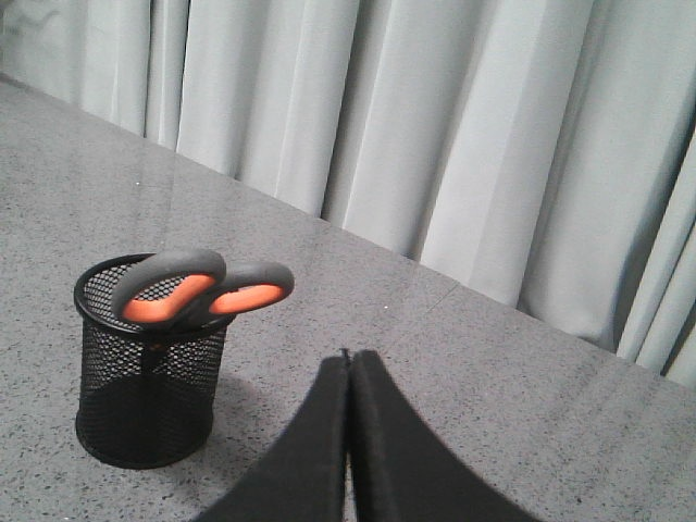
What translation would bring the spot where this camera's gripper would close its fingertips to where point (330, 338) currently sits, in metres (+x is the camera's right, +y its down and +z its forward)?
(-0.021, 0.048, 0.360)

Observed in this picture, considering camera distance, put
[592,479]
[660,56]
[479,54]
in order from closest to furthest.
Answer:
1. [592,479]
2. [660,56]
3. [479,54]

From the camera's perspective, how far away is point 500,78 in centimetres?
58.6

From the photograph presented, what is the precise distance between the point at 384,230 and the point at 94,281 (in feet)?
1.473

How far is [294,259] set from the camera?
60.3 centimetres

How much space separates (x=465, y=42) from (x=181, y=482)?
537 millimetres

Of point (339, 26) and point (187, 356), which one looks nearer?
point (187, 356)

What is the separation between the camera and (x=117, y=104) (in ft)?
2.765

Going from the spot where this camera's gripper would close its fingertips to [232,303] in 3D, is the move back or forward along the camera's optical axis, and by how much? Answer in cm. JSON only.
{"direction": "forward", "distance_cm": 14.9}

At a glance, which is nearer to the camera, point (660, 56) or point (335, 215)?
point (660, 56)

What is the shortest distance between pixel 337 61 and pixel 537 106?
0.254m

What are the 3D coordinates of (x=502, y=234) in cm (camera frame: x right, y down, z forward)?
(17.6, -1.8, 62.4)

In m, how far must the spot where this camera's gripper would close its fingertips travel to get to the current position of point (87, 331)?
0.216

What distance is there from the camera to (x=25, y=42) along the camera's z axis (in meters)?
0.921

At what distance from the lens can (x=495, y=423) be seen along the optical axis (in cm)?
42.9

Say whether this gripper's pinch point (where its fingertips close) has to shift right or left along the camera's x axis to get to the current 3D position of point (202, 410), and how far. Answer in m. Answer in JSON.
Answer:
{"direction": "left", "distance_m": 0.091}

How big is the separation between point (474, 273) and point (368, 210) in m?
0.161

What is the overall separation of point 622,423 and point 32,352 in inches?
18.81

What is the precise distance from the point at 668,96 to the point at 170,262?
1.760ft

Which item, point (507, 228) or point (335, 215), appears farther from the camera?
point (335, 215)

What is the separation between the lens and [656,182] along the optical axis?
1.862ft

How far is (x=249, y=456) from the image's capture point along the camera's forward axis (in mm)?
336

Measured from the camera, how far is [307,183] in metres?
0.732

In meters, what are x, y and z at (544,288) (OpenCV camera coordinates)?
(0.238, 0.048, 0.662)

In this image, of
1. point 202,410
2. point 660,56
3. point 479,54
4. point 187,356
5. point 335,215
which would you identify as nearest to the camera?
point 187,356

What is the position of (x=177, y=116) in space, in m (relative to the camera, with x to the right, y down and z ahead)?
(-0.265, -0.202, 0.813)

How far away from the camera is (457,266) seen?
2.175ft
